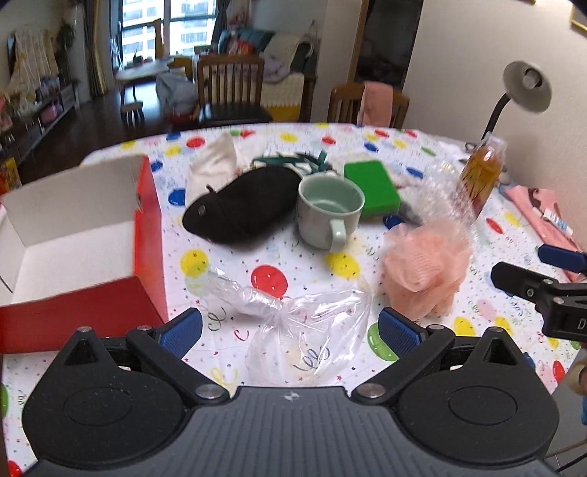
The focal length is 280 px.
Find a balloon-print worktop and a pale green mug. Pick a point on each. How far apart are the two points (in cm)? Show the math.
Balloon-print worktop: at (488, 312), depth ≈ 32.4 cm
Pale green mug: at (329, 214), depth ≈ 31.4 cm
Difference in the image plane ≈ 28.4 cm
Depth difference = 32.4 − 31.4 = 1.0 cm
Total distance = √(difference in the image plane² + depth difference²) = √(28.4² + 1.0²) = 28.4 cm
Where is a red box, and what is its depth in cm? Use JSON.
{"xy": [79, 235], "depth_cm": 34.1}
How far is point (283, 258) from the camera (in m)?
0.359
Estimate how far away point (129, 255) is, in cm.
33.1
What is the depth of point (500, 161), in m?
0.357
